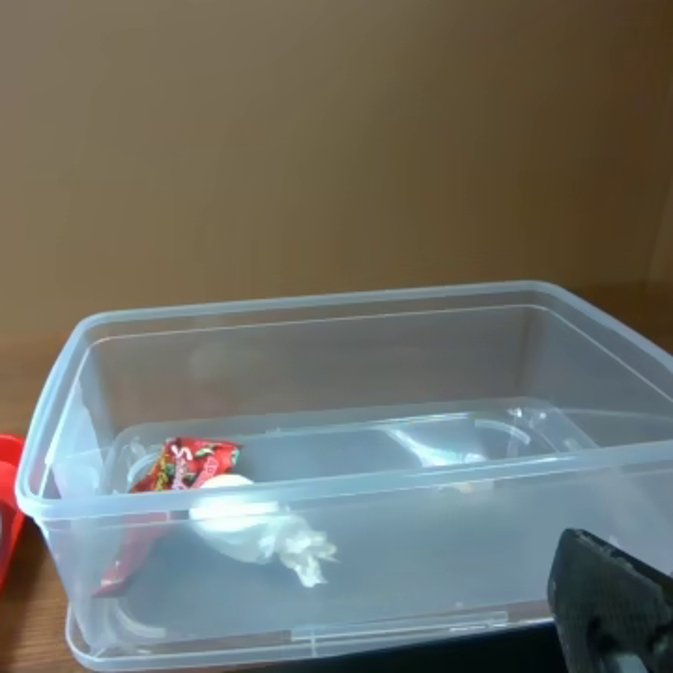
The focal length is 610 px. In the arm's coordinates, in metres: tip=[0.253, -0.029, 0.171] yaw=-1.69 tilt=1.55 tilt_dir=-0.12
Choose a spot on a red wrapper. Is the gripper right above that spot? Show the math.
Red wrapper: pixel (193, 460)
Where the gripper would land: below the picture
Error right in the picture ≈ -0.049 m
Error up in the picture ≈ 0.244 m
Picture right, in the arm's axes = (cos(yaw), sin(yaw)) = (cos(-1.69), sin(-1.69)) = (-0.119, -0.993)
Picture up, in the arm's axes = (-sin(yaw), cos(yaw)) = (0.993, -0.119)
Move = error right × picture right + error up × picture up = -0.049 × (-0.119, -0.993) + 0.244 × (0.993, -0.119) = (0.248, 0.020) m
New position = tip + move = (0.253, -0.029) + (0.248, 0.020) = (0.501, -0.009) m
Length of the move = √(0.248² + 0.020²) = 0.249 m
Lined up (within 0.02 m)? 0.249 ≥ 0.02, so no
